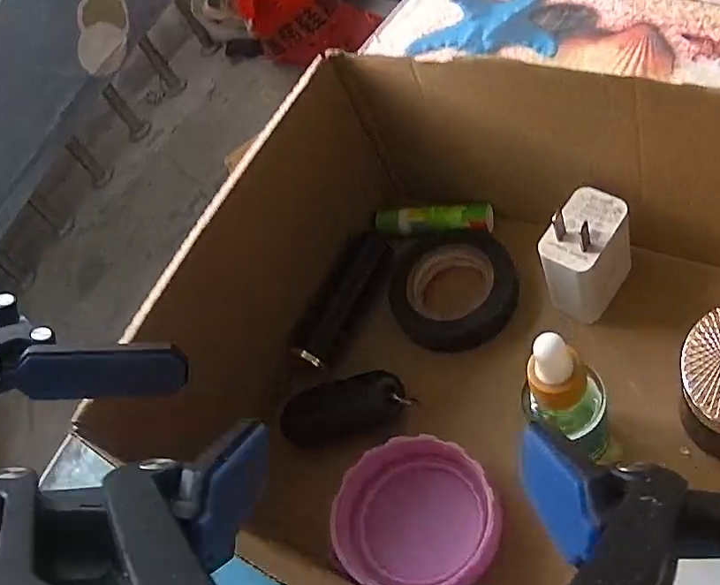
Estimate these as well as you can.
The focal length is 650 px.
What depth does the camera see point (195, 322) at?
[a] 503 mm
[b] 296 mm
[b]
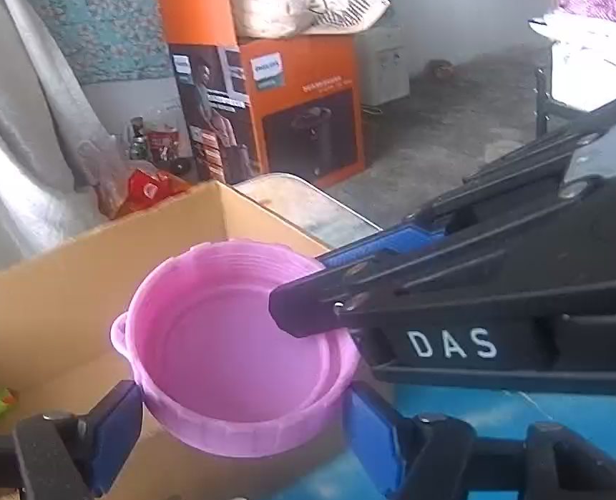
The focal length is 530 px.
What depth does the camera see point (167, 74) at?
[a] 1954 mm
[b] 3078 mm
[a]
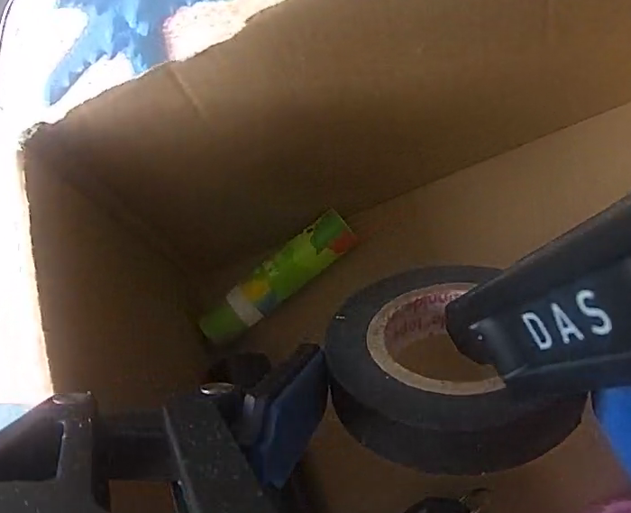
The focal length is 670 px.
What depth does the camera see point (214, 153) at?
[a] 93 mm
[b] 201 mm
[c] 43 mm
[b]
